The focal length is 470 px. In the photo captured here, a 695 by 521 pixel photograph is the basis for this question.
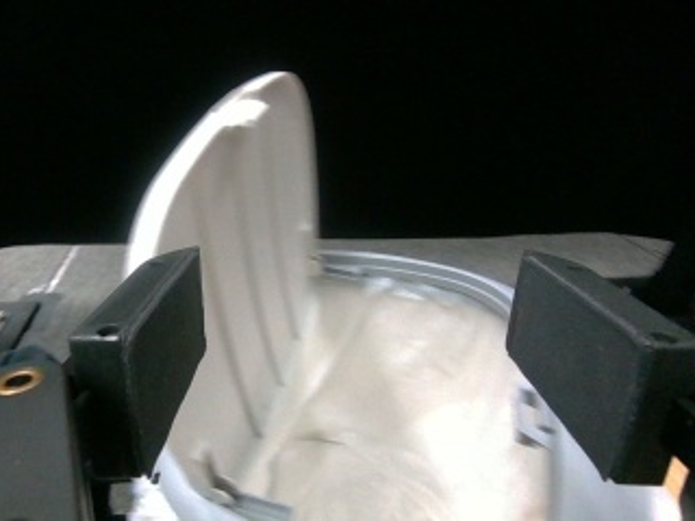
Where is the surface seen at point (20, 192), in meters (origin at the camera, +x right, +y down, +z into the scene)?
(-0.900, -0.189, 1.221)

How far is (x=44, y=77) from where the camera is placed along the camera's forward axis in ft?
3.41

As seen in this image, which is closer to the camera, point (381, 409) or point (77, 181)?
point (381, 409)

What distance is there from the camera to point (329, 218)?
146.1 centimetres

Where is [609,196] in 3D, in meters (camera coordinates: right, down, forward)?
(0.781, -0.192, 1.476)

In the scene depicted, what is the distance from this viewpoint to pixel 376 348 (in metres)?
0.34

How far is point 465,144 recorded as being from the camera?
1.33 meters

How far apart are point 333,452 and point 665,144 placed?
4.576 ft

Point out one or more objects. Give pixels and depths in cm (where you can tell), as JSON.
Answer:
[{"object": "lined bin", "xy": [415, 380], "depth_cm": 35.4}, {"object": "upright lid", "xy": [242, 237]}]

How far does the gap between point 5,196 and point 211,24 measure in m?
0.76

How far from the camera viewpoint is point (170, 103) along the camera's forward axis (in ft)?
3.70

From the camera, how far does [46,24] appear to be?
0.98 m

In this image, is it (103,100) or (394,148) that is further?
(394,148)

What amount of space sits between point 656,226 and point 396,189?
2.792ft

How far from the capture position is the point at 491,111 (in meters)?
1.28

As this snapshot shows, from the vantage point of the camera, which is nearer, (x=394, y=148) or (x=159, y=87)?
(x=159, y=87)

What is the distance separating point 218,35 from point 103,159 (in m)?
0.45

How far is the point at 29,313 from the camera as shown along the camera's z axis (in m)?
1.25
